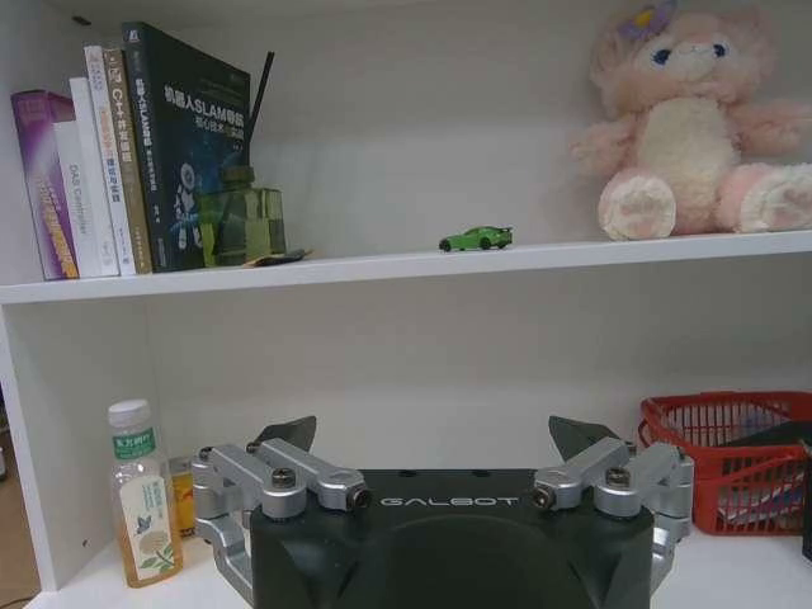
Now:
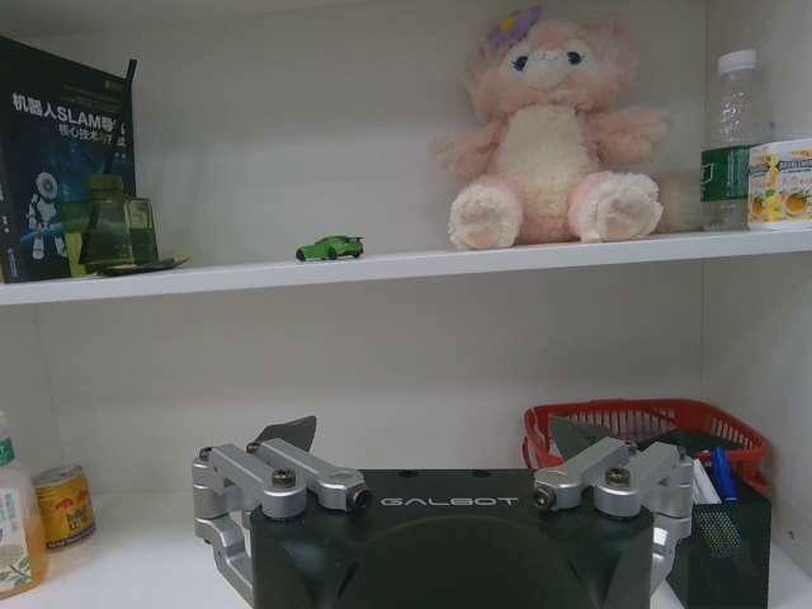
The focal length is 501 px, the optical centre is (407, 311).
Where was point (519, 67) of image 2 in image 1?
[661, 61]
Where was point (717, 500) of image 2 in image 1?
out of view
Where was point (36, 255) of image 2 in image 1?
[180, 245]
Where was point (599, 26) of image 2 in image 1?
[738, 18]
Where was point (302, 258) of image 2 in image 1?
[447, 248]
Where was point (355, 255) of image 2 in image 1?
[501, 246]
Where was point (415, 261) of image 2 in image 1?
[588, 250]
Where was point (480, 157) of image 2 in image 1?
[617, 150]
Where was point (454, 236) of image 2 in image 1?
[610, 227]
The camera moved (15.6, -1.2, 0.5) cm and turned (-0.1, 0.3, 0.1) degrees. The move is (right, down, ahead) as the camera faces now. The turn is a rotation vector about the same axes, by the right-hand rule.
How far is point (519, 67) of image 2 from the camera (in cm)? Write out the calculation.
Match in image 1: (661, 61)
Lens distortion: small
With the camera's turn undone = (661, 61) rotated by (0.1, -0.3, -0.1) degrees = (657, 60)
Disparity in x = 657 - 519 = 138 px
Pixels from centre = 657 - 407 = 250 px
Depth = (focal length * move right - pixels from centre * move ahead) / disparity = (501 * 15.6 - 250 * 0.5) / 138 = (7815.6 - 125) / 138 = 7690.6 / 138 = 55.7 cm
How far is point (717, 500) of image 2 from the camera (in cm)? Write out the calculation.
Match in image 1: out of view, so can't triangulate
Estimated depth ≈ 47.8 cm
